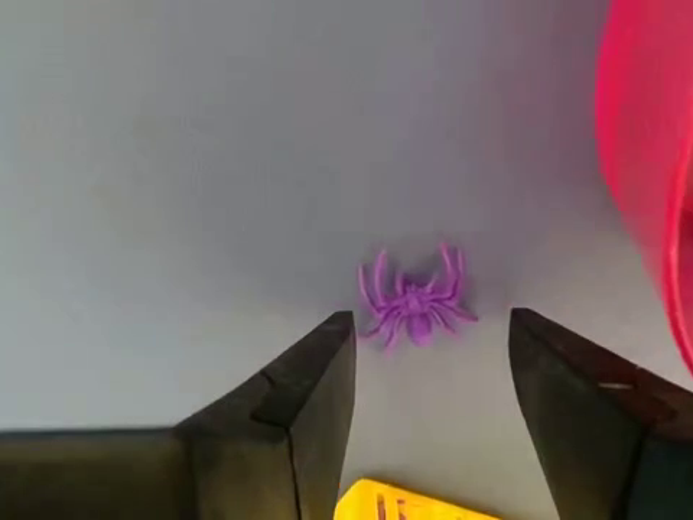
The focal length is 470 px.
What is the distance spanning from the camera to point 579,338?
0.083 m

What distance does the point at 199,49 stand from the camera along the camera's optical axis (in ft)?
0.280

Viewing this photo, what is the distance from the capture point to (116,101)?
0.299ft

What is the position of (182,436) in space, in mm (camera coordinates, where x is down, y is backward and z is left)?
(13, -36, 12)

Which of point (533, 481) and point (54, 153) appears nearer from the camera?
point (54, 153)

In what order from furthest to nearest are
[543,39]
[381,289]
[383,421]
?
1. [383,421]
2. [381,289]
3. [543,39]

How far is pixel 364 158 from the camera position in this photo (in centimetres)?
9.4

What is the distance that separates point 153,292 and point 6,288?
0.112 feet

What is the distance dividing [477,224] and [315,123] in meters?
0.041

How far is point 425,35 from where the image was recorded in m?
0.082

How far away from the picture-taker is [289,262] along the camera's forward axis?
0.355 feet

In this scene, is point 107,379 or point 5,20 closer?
point 5,20

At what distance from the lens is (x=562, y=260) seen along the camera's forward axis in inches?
4.13

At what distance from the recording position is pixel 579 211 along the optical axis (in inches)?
3.87

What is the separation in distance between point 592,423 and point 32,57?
0.113 metres

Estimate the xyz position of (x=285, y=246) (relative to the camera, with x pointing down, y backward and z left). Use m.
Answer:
(-0.003, -0.106, 0.013)

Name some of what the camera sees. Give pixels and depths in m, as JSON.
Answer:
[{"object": "purple spider trinket", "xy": [416, 306], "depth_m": 0.113}]

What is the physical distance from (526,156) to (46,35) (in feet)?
0.299
